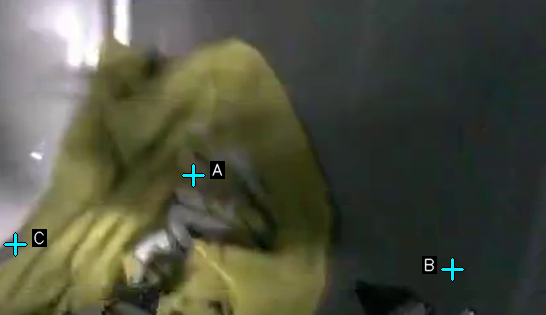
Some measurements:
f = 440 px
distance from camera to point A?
Around 342 millimeters
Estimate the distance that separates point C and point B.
Around 364 millimeters
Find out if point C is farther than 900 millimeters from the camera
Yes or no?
No
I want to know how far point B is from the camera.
Around 236 millimeters
